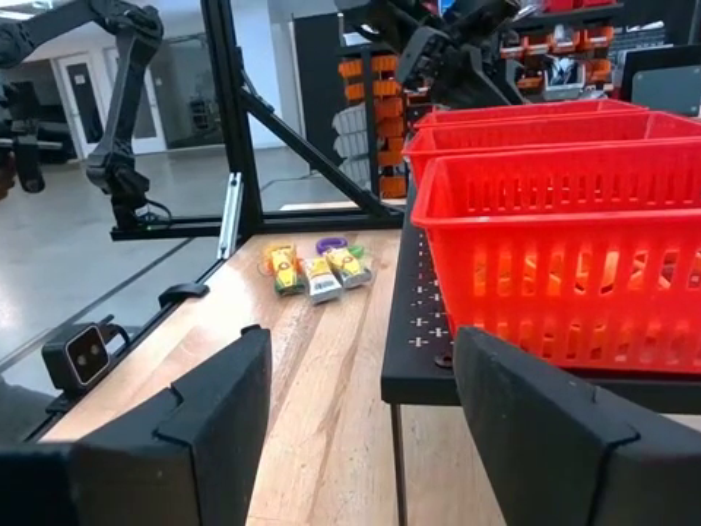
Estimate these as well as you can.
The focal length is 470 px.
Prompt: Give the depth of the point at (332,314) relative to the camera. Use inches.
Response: around 21 in

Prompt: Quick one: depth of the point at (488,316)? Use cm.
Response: around 17 cm

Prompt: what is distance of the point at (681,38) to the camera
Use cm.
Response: around 367 cm

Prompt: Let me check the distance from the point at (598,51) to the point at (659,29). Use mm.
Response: around 2066 mm

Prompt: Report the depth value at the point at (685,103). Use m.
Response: around 1.98 m

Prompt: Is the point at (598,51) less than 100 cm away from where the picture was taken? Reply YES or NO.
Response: NO

